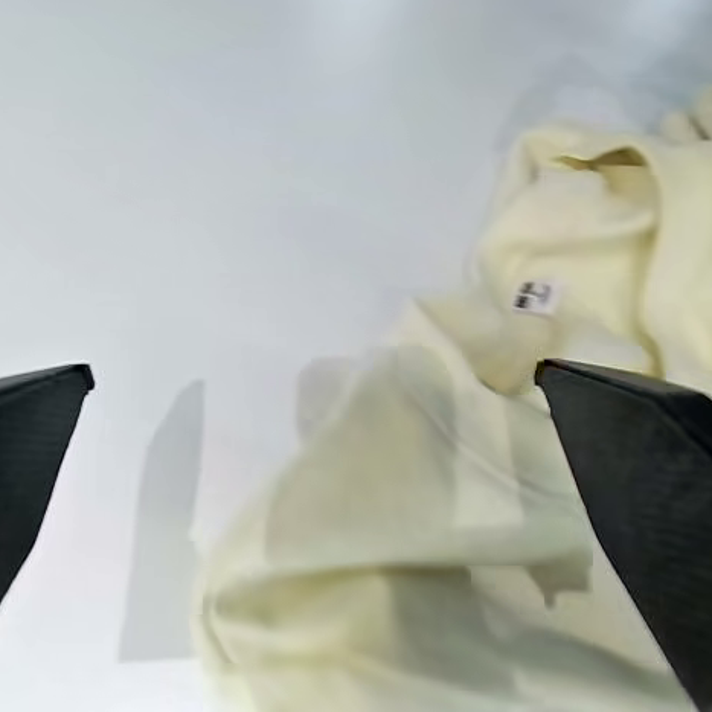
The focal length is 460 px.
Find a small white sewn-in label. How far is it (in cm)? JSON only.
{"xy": [537, 296], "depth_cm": 18.1}
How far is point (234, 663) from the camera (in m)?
0.115
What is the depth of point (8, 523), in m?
0.075
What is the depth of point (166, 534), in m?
0.136
